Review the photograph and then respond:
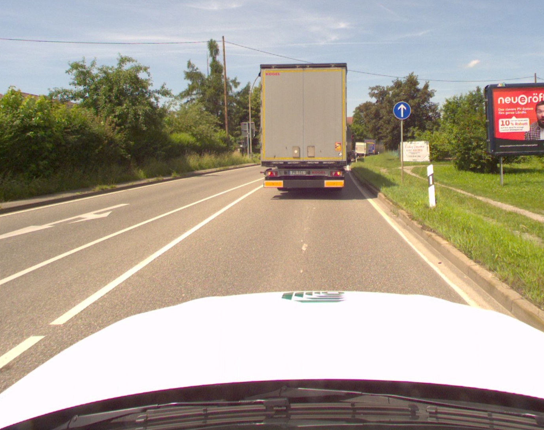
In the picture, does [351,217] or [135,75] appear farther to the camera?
[135,75]

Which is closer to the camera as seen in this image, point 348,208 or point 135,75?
point 348,208

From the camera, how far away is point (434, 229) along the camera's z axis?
241 inches

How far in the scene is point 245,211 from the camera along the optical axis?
31.7 ft

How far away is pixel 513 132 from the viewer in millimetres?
14121

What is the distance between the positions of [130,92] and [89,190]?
8.72 meters

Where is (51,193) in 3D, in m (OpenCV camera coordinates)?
(-7.24, -0.79, 13.59)

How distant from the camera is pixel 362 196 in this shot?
11.8 meters

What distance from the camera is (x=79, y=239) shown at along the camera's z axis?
711cm

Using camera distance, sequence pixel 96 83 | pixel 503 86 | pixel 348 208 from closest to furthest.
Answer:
pixel 348 208 < pixel 503 86 < pixel 96 83

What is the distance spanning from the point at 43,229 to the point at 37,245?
4.50 feet

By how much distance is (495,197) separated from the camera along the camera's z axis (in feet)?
40.6

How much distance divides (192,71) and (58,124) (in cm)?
3084

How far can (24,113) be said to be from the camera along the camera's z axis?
493 inches

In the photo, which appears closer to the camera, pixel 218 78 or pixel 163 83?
pixel 163 83

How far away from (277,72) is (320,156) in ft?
9.11

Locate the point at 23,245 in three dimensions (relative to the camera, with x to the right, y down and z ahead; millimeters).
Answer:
(-3972, 421, 6808)

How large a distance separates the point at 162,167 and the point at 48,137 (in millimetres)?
8120

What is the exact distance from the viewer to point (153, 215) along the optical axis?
30.4 ft

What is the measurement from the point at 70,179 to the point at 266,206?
28.0ft

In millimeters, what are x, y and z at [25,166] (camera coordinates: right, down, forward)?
(-8122, -1691, 13558)

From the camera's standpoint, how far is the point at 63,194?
520 inches

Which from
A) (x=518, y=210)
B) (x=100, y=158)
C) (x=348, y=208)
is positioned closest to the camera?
(x=348, y=208)
